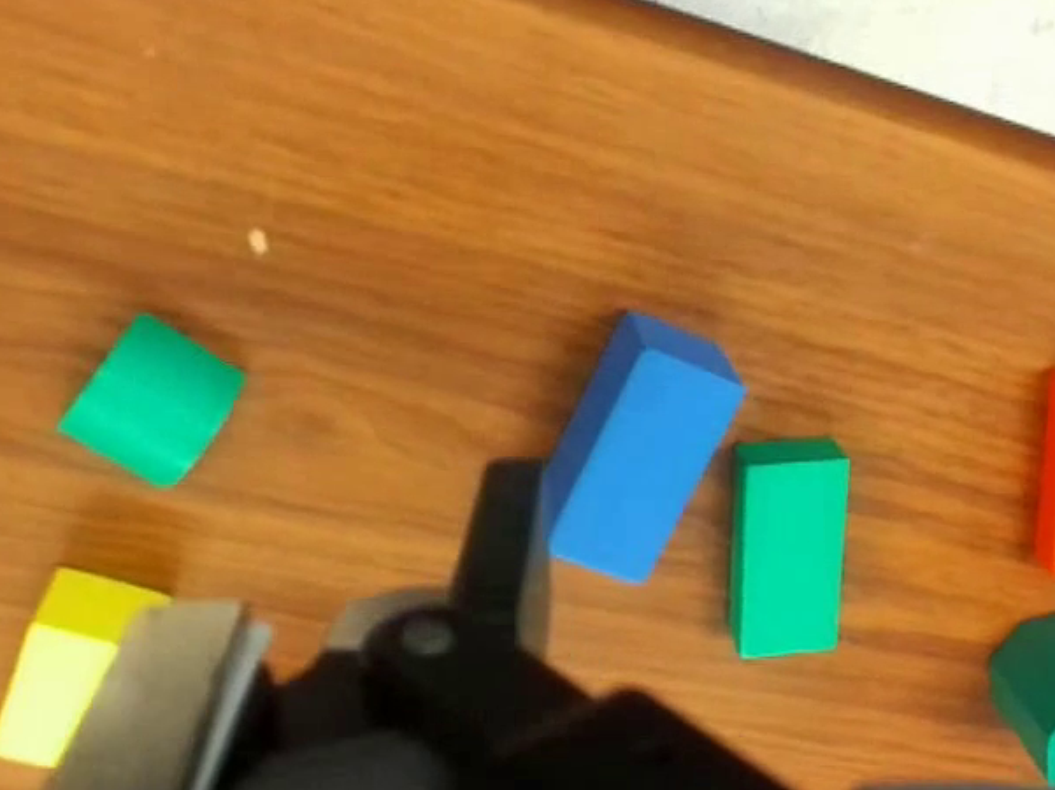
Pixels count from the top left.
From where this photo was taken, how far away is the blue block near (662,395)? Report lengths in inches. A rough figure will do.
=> approximately 12 in
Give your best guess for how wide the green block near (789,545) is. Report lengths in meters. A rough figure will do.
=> approximately 0.03 m
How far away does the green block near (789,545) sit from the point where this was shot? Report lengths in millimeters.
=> approximately 355 mm
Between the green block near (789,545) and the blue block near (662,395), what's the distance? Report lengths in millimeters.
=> approximately 68 mm
